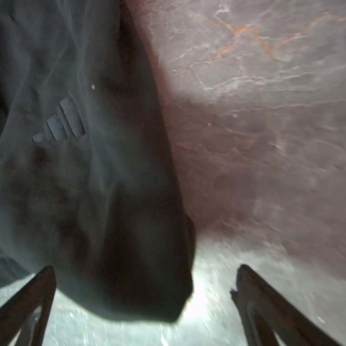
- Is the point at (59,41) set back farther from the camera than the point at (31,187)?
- yep
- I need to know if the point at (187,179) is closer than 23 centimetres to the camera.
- yep
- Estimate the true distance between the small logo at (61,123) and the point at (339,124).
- I'd say 19.4 centimetres.
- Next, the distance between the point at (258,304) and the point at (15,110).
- The distance is about 20.6 centimetres.
